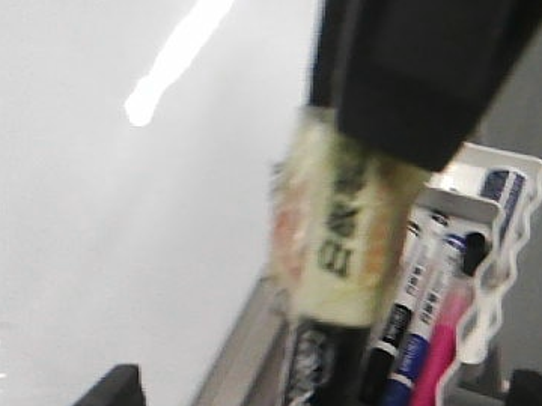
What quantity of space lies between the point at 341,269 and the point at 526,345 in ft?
3.79

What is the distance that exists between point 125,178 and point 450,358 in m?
0.25

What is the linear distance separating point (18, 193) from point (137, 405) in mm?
172

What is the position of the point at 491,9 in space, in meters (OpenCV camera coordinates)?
(0.037, -0.033, 0.123)

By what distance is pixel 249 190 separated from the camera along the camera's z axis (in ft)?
1.01

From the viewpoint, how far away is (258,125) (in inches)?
12.51

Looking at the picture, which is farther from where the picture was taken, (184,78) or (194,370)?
(184,78)

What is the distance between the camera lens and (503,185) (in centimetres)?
58.6

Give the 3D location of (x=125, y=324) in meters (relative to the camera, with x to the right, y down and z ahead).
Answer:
(-0.052, 0.044, 0.272)

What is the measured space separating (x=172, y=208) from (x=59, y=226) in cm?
4.3

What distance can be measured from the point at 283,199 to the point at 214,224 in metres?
0.14

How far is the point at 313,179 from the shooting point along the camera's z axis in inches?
6.03

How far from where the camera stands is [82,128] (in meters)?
0.28

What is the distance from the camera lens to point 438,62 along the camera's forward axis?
128 mm

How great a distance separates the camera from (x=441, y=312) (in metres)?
0.46

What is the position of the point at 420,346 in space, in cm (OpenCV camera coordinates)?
(9.0, 8.7, 44.3)

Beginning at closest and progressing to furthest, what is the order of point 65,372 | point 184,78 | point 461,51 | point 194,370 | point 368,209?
point 461,51, point 368,209, point 65,372, point 194,370, point 184,78

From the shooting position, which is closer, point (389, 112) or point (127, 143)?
point (389, 112)

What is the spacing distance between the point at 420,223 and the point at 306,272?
36.7 cm

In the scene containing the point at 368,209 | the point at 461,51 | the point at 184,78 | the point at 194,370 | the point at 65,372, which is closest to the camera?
the point at 461,51

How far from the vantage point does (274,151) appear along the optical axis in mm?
319

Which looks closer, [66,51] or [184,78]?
[66,51]

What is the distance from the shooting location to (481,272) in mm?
477
